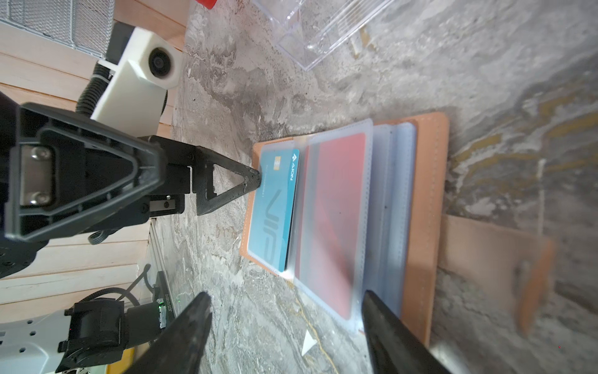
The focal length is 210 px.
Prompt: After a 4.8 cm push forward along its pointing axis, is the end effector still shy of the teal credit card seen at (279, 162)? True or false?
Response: true

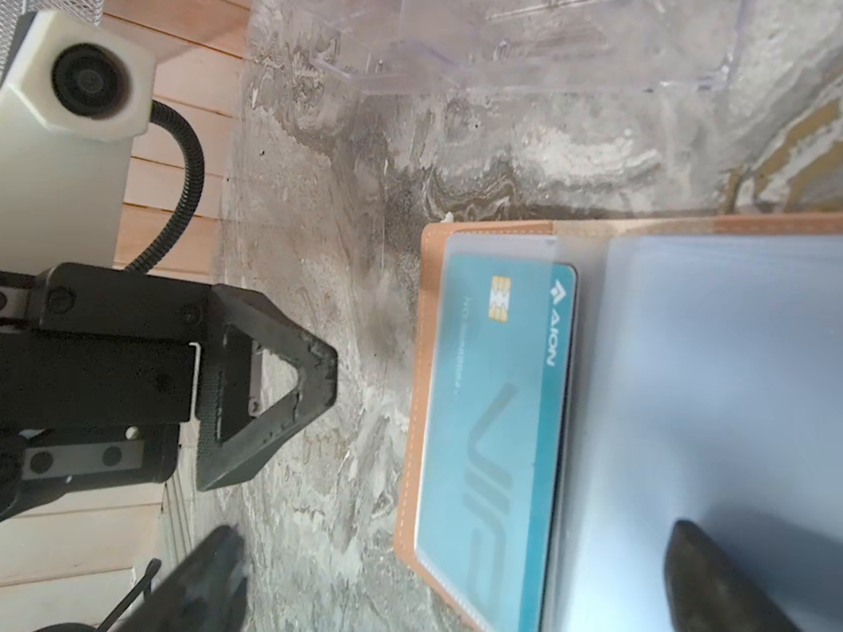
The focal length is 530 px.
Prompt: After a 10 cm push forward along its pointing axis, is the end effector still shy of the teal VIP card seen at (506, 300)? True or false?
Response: false

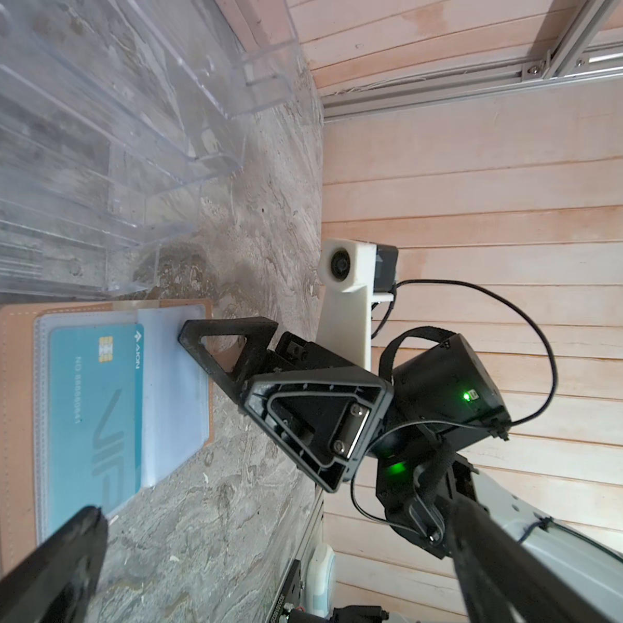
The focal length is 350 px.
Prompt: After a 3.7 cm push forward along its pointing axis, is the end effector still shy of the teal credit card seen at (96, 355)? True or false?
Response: true

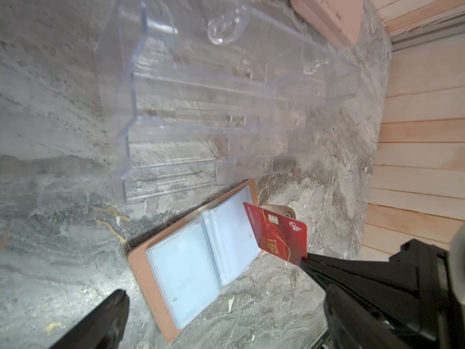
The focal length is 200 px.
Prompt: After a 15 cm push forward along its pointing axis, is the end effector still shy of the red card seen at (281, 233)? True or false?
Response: false

